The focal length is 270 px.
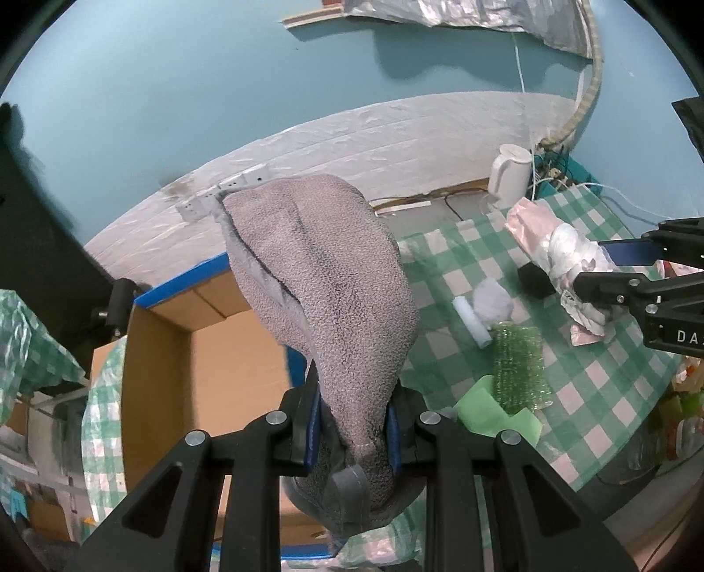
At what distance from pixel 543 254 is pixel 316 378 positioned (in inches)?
6.56

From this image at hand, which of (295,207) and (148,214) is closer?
(295,207)

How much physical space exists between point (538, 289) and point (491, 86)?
30.39 inches

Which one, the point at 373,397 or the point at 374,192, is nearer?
the point at 373,397

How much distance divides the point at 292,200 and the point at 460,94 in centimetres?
83.6

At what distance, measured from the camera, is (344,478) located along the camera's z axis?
75 millimetres

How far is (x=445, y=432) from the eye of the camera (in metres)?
0.070

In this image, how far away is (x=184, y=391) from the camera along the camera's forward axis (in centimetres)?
32.1

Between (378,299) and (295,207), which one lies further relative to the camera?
(295,207)

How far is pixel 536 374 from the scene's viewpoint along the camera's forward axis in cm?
24.8

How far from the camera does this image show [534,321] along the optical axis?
0.294 metres

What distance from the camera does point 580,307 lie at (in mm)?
132

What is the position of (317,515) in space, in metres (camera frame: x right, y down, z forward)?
(-0.013, 0.086, 0.080)

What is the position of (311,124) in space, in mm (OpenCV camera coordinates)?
(-109, -482, 644)

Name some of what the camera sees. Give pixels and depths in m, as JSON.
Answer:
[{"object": "open cardboard box", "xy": [198, 352], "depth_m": 0.353}, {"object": "grey towel", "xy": [325, 281], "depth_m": 0.109}]

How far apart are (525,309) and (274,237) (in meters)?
0.327

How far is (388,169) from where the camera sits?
2.704ft

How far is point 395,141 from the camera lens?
741mm
